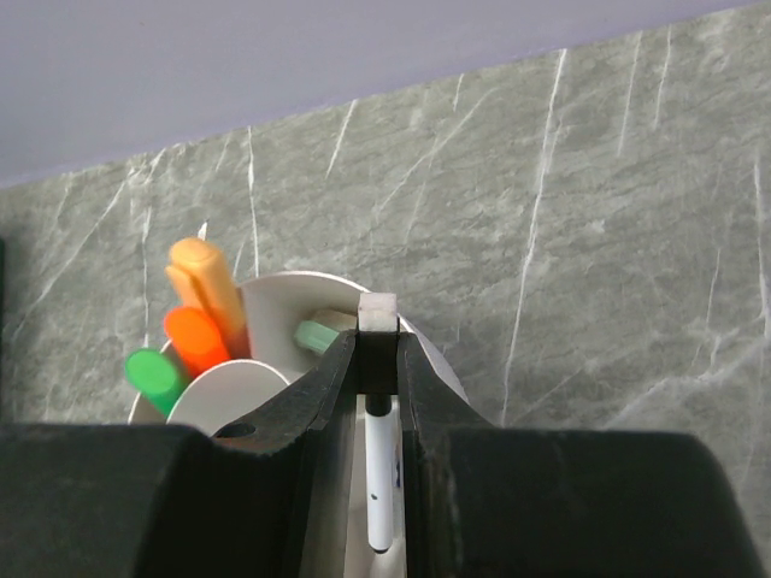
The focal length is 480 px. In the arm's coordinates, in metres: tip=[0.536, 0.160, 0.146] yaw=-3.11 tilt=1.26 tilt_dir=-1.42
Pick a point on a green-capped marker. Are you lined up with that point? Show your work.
Green-capped marker: at (153, 373)
Going straight down, the gripper lands at: (377, 345)
Offset right in the picture: about -0.090 m
Offset up in the picture: about -0.004 m
Picture right, in the arm's axes = (cos(yaw), sin(yaw)) = (cos(-3.11), sin(-3.11)) = (-1.000, -0.032)
Picture up, in the arm's axes = (-sin(yaw), cos(yaw)) = (0.032, -1.000)
Move = offset right * picture right + offset up * picture up = -0.090 * (-1.000, -0.032) + (-0.004) * (0.032, -1.000) = (0.090, 0.007) m
Goal = tip + move = (0.536, 0.160) + (0.090, 0.007) = (0.626, 0.167) m
Length of the move = sqrt(0.090^2 + 0.007^2) = 0.090 m
Lined up (within 0.02 m)? 0.090 >= 0.02, so no
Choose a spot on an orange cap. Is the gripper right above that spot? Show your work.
Orange cap: at (190, 330)
Going straight down, the gripper lands at: (377, 345)
Offset right in the picture: about -0.080 m
Offset up in the picture: about 0.013 m
Picture right, in the arm's axes = (cos(yaw), sin(yaw)) = (cos(-3.11), sin(-3.11)) = (-1.000, -0.032)
Picture up, in the arm's axes = (-sin(yaw), cos(yaw)) = (0.032, -1.000)
Move = offset right * picture right + offset up * picture up = -0.080 * (-1.000, -0.032) + 0.013 * (0.032, -1.000) = (0.080, -0.010) m
Goal = tip + move = (0.536, 0.160) + (0.080, -0.010) = (0.616, 0.150) m
Length of the move = sqrt(0.080^2 + (-0.010)^2) = 0.081 m
Lined up (within 0.02 m)? 0.081 >= 0.02, so no
